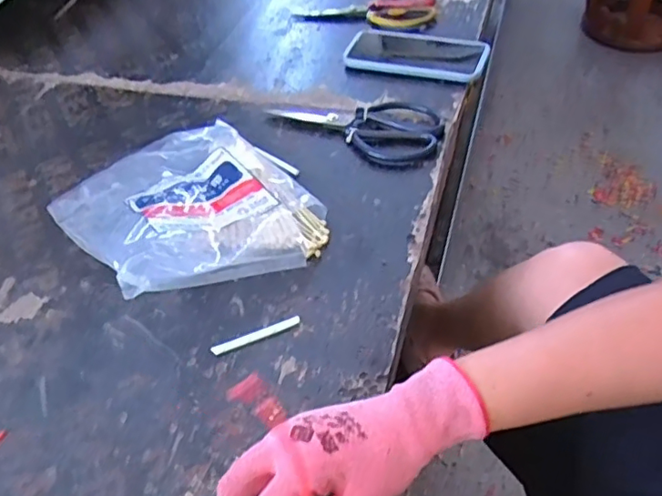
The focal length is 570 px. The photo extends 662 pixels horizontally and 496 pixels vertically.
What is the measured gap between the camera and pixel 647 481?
16.10 inches

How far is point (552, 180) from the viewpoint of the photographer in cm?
134.5

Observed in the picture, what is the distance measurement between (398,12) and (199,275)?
1.766 feet

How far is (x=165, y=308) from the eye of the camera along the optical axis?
0.493 m

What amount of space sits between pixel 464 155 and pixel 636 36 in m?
0.842

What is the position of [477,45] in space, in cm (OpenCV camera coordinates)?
(17.6, -23.8, 70.9)

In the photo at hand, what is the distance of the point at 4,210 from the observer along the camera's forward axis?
0.607m

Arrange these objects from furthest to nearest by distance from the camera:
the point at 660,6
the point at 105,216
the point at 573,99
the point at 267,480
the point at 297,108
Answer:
the point at 660,6 → the point at 573,99 → the point at 297,108 → the point at 105,216 → the point at 267,480

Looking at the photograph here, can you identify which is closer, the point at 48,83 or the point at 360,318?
the point at 360,318

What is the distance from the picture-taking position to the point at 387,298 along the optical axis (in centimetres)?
47.6

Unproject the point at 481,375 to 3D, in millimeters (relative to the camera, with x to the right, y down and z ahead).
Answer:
(88, 75, 324)

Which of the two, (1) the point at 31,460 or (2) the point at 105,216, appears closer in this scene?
(1) the point at 31,460

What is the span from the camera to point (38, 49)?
0.824 meters

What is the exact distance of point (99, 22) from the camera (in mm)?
893

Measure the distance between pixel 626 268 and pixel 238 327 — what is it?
1.062 feet

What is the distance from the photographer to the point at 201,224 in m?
0.512

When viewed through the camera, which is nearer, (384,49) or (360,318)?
(360,318)

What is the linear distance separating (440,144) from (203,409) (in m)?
0.361

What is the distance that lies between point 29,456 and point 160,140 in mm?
363

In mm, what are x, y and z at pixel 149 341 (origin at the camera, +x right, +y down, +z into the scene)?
(-148, 78, 467)

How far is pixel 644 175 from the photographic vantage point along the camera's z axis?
1335 mm

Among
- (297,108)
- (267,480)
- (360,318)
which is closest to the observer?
(267,480)

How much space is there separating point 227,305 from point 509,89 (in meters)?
1.302
